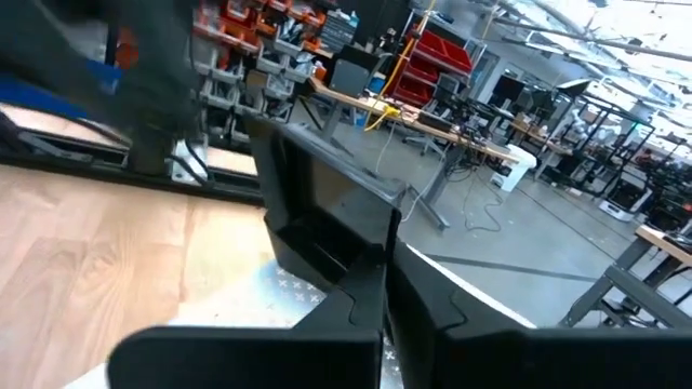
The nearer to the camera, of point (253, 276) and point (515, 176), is point (253, 276).
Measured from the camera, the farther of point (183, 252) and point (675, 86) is point (675, 86).
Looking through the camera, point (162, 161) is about 511 mm away.
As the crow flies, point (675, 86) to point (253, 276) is 6246 mm.
